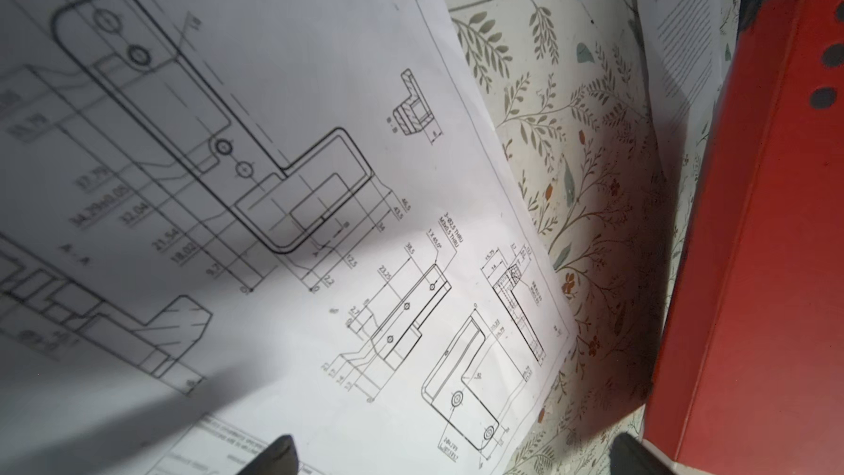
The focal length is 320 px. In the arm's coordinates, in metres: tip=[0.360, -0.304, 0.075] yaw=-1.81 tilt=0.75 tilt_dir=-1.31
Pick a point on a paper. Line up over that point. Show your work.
Paper: pixel (275, 263)
Going straight down, the gripper lands at: (368, 385)
Gap right in the image: about -0.032 m
Gap up in the image: about 0.051 m
Image right, in the arm's axes = (cos(yaw), sin(yaw)) = (cos(-1.81), sin(-1.81)) = (-0.237, -0.972)
Image up, in the arm's axes = (-sin(yaw), cos(yaw)) = (0.972, -0.237)
Move = gap right * image right + gap up * image up = -0.032 * (-0.237, -0.972) + 0.051 * (0.972, -0.237) = (0.057, 0.019) m
Target = tip + move = (0.360, -0.304) + (0.057, 0.019) = (0.417, -0.285) m
Distance to move = sqrt(0.057^2 + 0.019^2) = 0.060 m
Lined up to begin with (within 0.02 m)? 0.060 >= 0.02, so no
